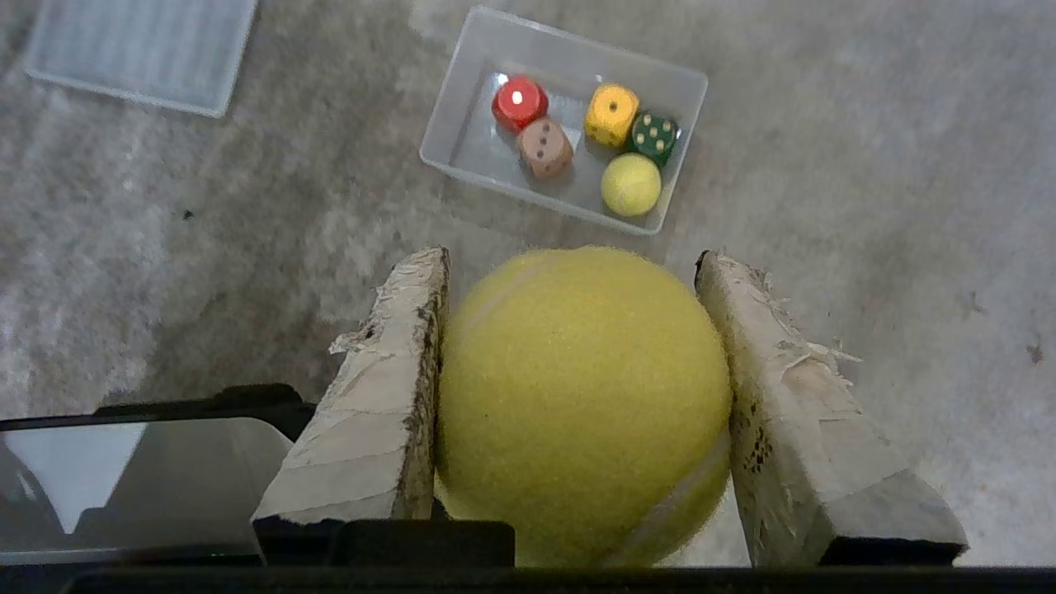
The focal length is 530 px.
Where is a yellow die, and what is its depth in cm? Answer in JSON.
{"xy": [611, 114], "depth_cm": 56.7}
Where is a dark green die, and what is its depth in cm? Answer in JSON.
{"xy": [653, 138], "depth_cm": 56.1}
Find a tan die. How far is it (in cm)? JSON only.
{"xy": [545, 147], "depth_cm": 57.0}
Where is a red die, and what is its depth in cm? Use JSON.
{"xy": [520, 102], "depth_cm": 57.4}
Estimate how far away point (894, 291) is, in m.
0.591
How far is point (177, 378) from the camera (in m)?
0.635
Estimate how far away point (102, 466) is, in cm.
37.5
